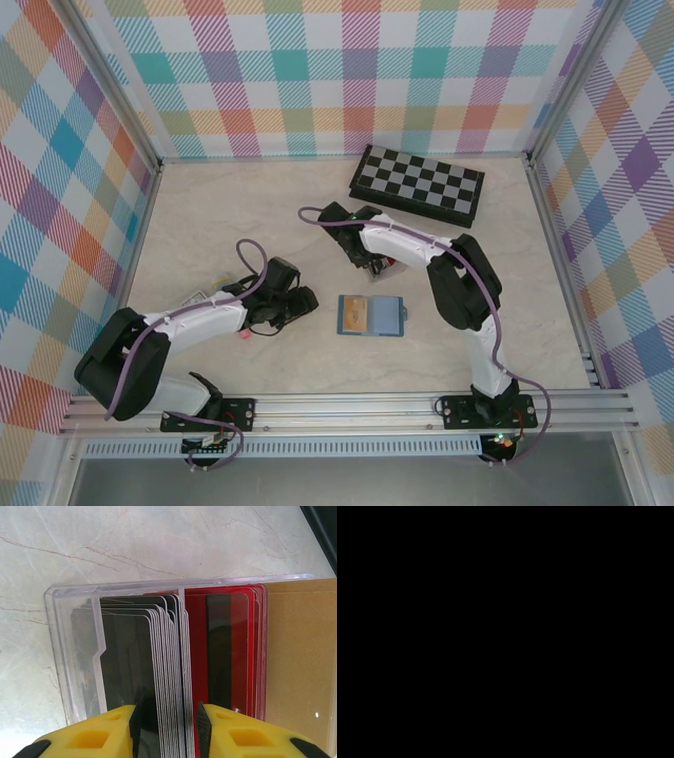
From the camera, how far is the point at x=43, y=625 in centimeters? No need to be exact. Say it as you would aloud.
eleven centimetres
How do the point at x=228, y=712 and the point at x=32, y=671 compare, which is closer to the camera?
the point at x=228, y=712
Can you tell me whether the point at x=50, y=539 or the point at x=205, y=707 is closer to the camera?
the point at x=205, y=707
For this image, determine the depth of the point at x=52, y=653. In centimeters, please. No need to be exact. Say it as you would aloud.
twelve centimetres
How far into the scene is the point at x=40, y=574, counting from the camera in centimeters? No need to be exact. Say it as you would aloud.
eleven centimetres
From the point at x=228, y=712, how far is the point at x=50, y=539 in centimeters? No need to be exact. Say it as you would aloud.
eleven centimetres
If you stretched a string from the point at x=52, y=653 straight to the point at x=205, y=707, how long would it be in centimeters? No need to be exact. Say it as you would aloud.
nine centimetres
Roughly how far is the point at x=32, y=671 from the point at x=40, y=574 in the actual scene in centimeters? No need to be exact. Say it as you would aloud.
five centimetres
